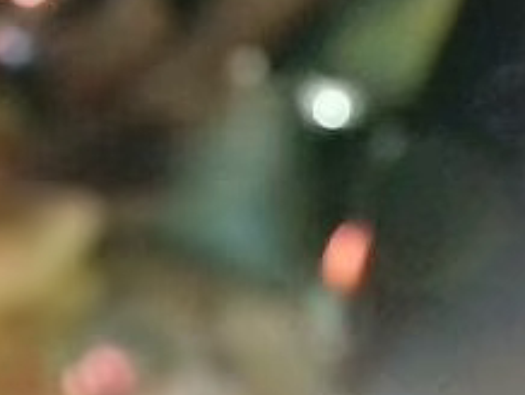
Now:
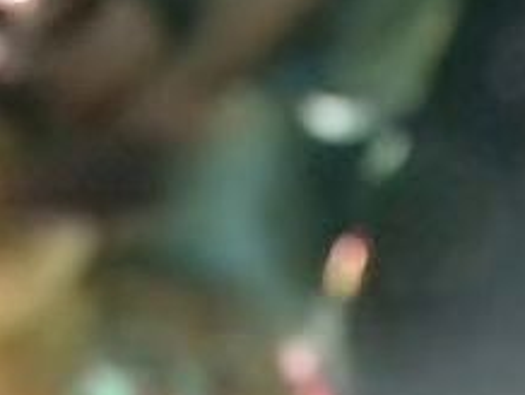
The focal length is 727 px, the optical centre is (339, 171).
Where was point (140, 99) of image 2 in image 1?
moved
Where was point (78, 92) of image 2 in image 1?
moved
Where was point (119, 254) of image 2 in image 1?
moved
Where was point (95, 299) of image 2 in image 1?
moved
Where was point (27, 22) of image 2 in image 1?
moved
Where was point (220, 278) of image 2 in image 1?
moved
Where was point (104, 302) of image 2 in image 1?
moved
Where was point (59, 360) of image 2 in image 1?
moved
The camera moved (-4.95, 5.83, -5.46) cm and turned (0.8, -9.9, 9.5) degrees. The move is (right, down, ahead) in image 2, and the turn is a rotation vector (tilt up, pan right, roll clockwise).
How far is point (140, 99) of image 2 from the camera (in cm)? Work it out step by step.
Same point in image 1: it moved, so can't triangulate
Estimated depth ≈ 7.0 cm
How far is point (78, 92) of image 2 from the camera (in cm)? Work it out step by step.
Same point in image 1: it moved, so can't triangulate
Estimated depth ≈ 7.1 cm
